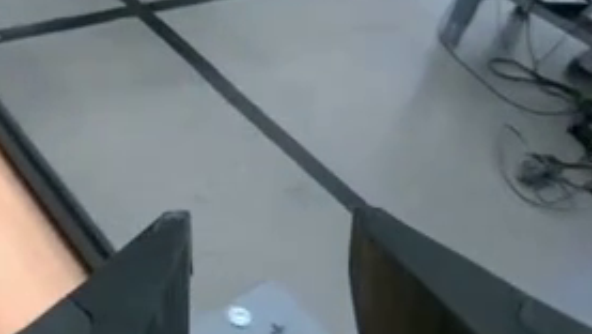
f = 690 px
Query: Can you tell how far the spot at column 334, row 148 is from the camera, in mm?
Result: I'd estimate 2076 mm.
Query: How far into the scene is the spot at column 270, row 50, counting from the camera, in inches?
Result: Somewhere near 93.5 in.
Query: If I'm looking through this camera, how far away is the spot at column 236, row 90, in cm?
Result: Its depth is about 214.2 cm.
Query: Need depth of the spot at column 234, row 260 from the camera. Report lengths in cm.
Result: The depth is 163.4 cm.
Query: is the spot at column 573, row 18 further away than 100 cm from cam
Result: Yes.
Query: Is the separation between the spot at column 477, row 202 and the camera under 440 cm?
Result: Yes.
